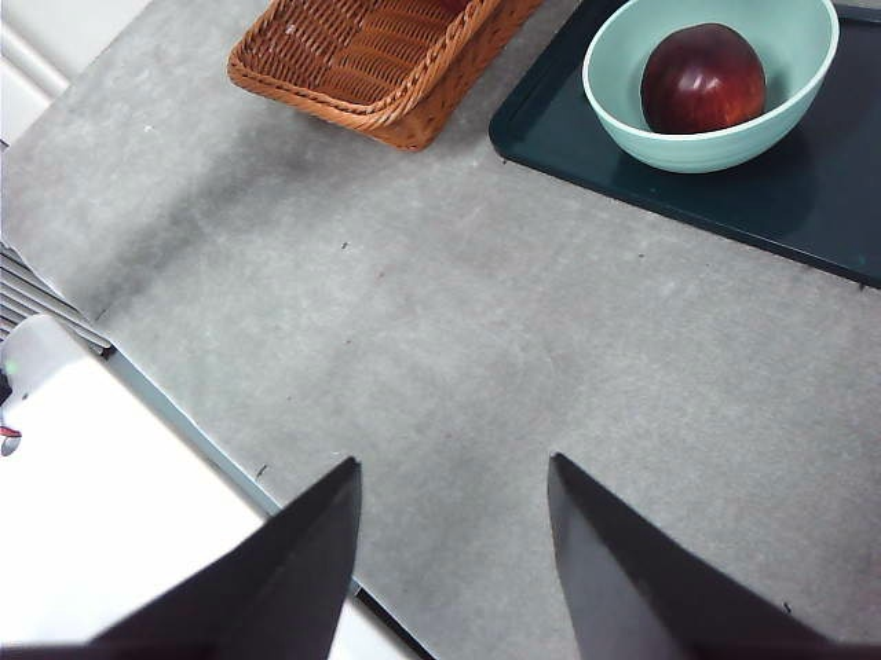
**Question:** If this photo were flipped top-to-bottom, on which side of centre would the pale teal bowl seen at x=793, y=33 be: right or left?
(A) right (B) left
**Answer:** A

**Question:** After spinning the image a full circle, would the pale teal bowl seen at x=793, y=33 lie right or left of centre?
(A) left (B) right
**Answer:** B

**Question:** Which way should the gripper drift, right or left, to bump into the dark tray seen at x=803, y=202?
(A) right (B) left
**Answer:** A

